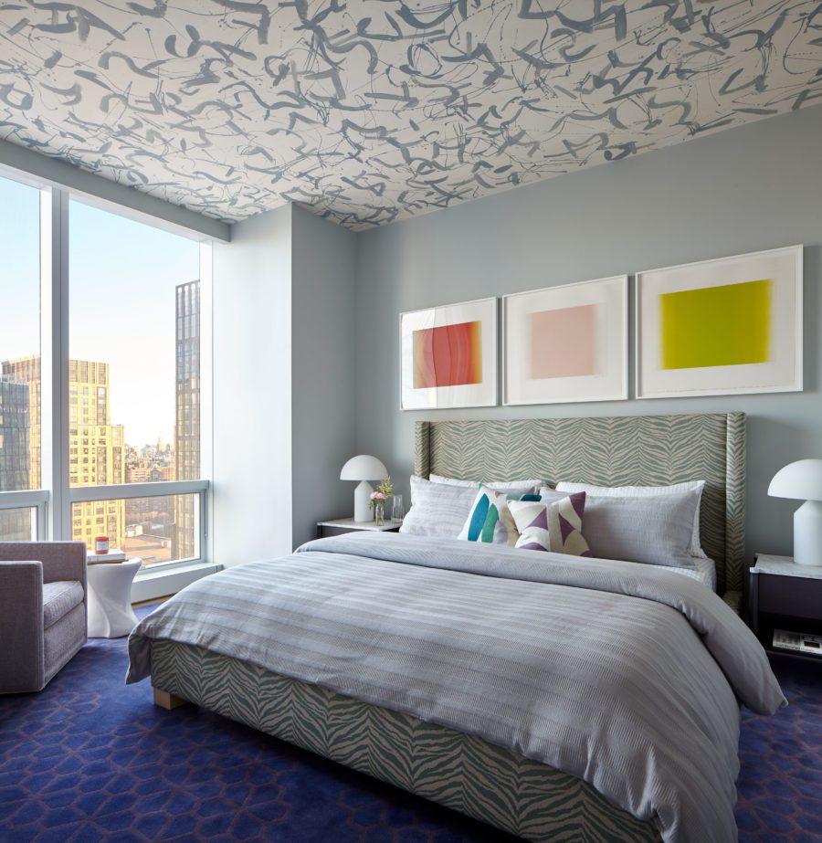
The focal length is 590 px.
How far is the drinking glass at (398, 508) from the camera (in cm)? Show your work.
Endpoints: (399, 494), (397, 523)
Actual span ≈ 21.3 cm
Span in the image = √((399 − 397)² + (523 − 494)²) = 29 px
Depth = focal length × actual span / span in the image = 590 × 21.3 / 29 = 433.3 cm
